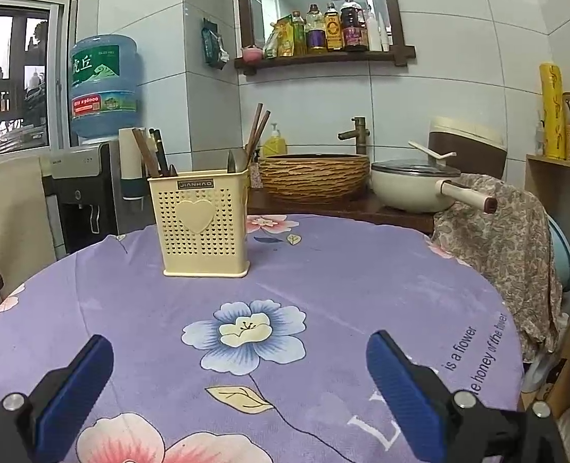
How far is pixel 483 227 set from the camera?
0.718 metres

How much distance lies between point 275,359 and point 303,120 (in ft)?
3.916

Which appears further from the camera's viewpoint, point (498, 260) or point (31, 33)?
point (31, 33)

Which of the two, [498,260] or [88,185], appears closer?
[498,260]

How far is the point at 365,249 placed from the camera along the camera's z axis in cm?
55.0

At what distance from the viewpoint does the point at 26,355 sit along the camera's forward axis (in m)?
0.237

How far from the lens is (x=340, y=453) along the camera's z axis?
167 mm

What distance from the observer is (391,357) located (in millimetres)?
96

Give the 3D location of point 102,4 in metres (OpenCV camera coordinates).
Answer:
(-0.787, -1.078, 0.994)

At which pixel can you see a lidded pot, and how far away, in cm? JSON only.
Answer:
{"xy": [415, 191], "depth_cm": 78.7}

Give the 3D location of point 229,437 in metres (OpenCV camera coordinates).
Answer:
(-0.034, 0.144, 0.184)

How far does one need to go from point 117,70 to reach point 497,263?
1338 millimetres

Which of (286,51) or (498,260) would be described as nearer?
(498,260)

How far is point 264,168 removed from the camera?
3.282 feet

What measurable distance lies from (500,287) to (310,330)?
745 mm

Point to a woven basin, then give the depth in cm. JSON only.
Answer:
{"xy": [313, 178], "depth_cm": 92.3}

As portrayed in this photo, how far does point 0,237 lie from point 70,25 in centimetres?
93.9

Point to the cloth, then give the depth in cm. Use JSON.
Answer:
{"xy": [292, 308], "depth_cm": 36.9}

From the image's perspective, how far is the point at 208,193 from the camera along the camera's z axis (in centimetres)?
42.8

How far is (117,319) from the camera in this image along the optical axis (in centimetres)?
33.4

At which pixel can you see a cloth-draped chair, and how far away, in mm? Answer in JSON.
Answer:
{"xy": [498, 252], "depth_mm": 734}
